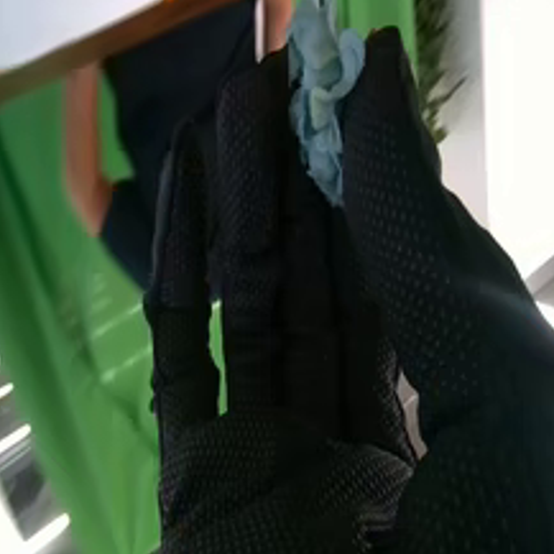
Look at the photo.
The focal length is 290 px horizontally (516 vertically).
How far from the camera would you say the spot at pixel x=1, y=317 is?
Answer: approximately 40 inches
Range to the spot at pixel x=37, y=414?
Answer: approximately 44 inches
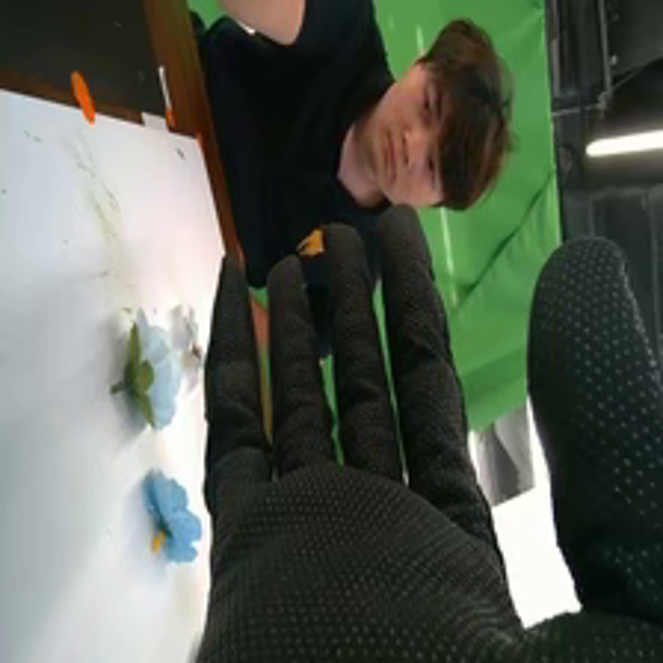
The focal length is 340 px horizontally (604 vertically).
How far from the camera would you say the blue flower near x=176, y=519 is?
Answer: approximately 9 inches
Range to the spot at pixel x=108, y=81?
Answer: approximately 11 inches
